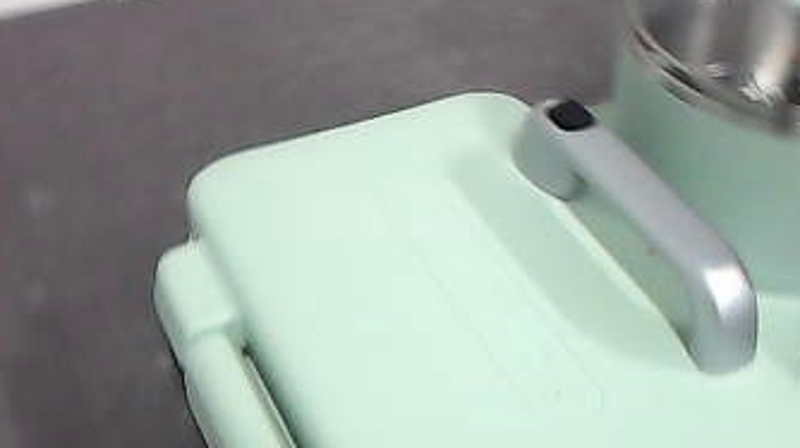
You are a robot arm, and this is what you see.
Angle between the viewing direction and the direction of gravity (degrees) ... 50°
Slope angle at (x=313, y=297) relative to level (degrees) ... 1°
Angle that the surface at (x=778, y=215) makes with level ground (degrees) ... 90°
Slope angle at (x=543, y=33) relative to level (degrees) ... 0°
